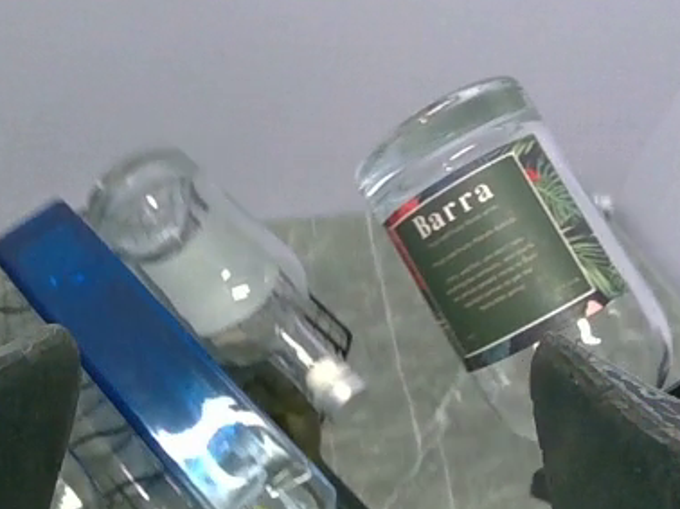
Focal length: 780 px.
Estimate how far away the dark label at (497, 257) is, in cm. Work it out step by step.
Physical size ≈ 7.7 cm
Edge pixels: (427, 298), (580, 210)
Size in pixels = sqrt((580 - 427)^2 + (298 - 210)^2) = 177 px
Distance from the camera = focal length * physical size / size in pixels = 780 * 7.7 / 177 = 33.9 cm
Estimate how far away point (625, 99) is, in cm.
91.8
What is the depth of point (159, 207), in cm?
55.8
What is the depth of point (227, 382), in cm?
45.3
